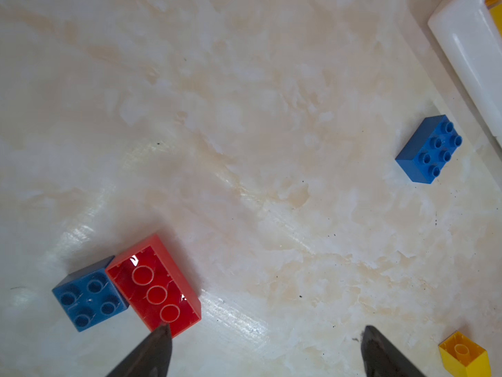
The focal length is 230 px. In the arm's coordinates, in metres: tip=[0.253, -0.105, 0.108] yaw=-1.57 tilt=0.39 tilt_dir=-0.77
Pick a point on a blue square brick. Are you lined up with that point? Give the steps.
Blue square brick: pixel (430, 148)
Going straight down, the gripper lands at: (229, 246)
Gap right in the picture ~ 0.173 m
Gap up in the picture ~ 0.074 m
Picture right, in the arm's axes = (cos(yaw), sin(yaw)) = (cos(-1.57), sin(-1.57)) = (0.001, -1.000)
Picture up, in the arm's axes = (-sin(yaw), cos(yaw)) = (1.000, 0.001)
Move = gap right * picture right + gap up * picture up = 0.173 * (0.001, -1.000) + 0.074 * (1.000, 0.001) = (0.074, -0.173) m
New position = tip + move = (0.253, -0.105) + (0.074, -0.173) = (0.327, -0.278) m
Distance to move = sqrt(0.074**2 + (-0.173)**2) = 0.188 m
Lined up (within 0.02 m)? 0.188 >= 0.02, so no
